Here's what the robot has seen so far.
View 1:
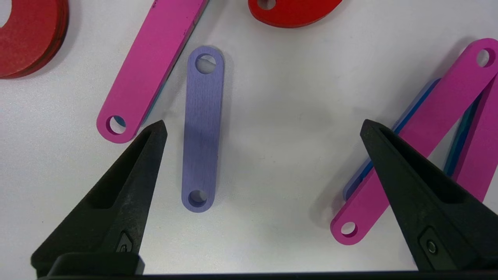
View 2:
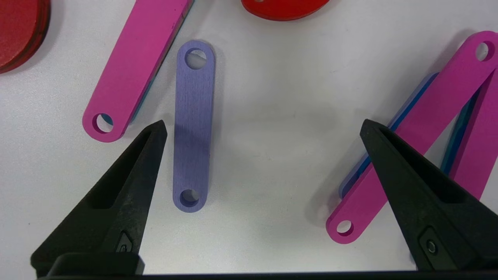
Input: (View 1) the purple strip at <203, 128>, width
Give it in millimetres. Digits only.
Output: 19
